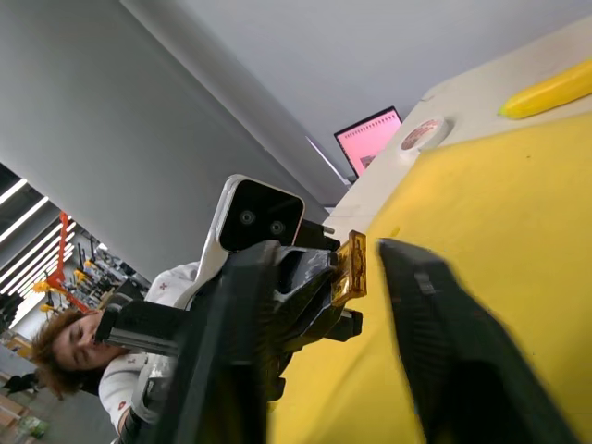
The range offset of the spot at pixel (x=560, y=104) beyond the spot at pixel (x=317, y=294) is 33.9 centimeters.
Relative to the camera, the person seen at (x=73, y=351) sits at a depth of 95.1 centimeters.
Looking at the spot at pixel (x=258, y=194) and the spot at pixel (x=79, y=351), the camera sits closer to the spot at pixel (x=258, y=194).
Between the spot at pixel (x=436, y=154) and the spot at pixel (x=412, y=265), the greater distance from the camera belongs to the spot at pixel (x=436, y=154).
